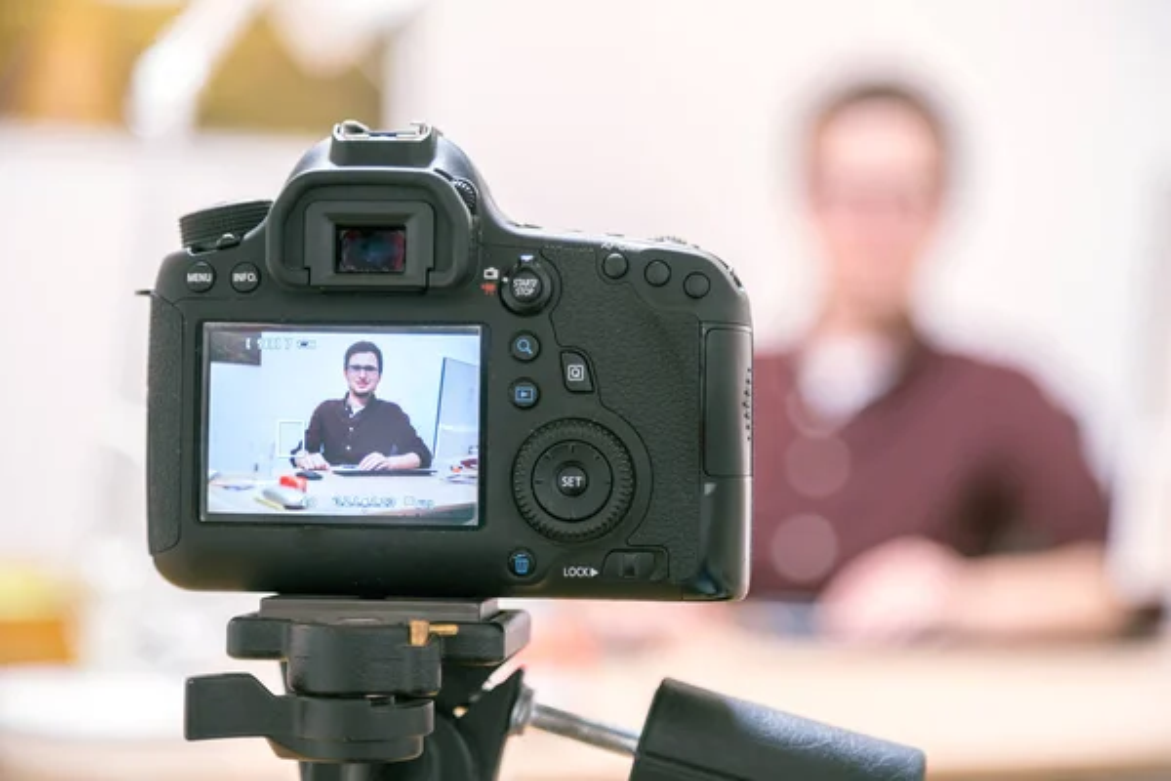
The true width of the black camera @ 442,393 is 0.143 meters.
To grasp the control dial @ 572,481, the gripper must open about 0.029 meters.
